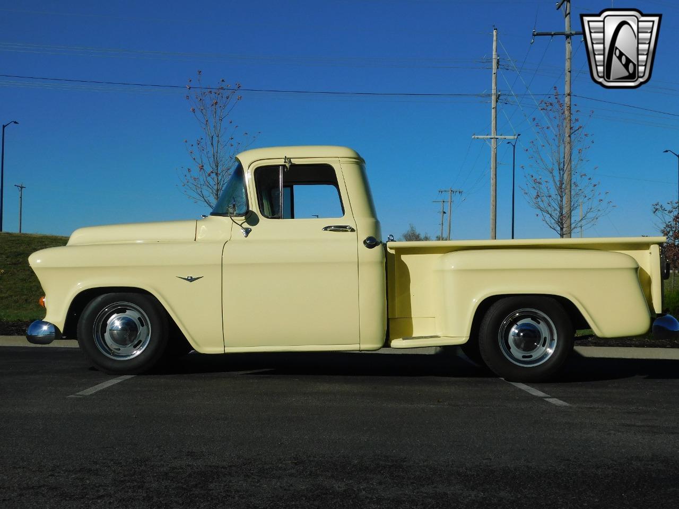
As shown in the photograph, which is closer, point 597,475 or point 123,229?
point 597,475

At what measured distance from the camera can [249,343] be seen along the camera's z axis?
21.5 feet

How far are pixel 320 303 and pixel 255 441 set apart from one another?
218cm

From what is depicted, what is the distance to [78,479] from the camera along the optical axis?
3650mm

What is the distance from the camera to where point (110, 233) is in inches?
276

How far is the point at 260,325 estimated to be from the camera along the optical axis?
6.51m

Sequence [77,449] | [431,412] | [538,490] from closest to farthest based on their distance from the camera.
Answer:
[538,490]
[77,449]
[431,412]

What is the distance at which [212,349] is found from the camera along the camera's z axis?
6586 millimetres

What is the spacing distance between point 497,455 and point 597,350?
585 cm

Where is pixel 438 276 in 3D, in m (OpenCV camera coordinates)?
(0.93, 0.21, 6.55)

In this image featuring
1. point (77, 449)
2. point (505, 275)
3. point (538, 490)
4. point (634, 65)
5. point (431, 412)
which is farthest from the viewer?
point (634, 65)

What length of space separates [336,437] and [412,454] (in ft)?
1.99

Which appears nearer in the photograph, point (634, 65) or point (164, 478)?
point (164, 478)

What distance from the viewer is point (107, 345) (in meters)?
6.77

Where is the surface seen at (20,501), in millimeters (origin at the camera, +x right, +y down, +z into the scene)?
(-1505, 1167, 3299)

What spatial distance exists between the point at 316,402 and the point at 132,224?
276 centimetres

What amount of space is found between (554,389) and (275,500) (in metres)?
3.84

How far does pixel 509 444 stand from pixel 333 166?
3.46m

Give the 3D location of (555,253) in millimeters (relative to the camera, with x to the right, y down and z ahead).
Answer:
(1995, -12, 6457)

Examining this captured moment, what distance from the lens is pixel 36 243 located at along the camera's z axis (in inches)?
1330

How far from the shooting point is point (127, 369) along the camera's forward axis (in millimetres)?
6766

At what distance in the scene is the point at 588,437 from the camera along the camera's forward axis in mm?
4617

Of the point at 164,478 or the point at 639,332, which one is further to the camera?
the point at 639,332
